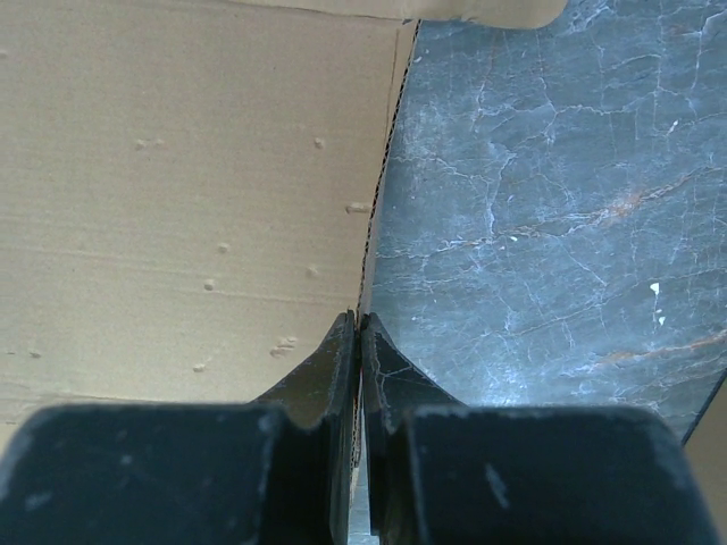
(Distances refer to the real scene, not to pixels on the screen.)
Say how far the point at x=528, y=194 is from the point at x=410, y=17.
92 mm
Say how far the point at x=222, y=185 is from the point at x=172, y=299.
56 mm
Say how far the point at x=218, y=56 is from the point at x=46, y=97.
67 mm
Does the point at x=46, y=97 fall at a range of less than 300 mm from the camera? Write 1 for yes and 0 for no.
1
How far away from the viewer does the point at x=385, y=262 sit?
223 mm
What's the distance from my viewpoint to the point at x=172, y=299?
193 mm
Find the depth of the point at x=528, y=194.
203 mm
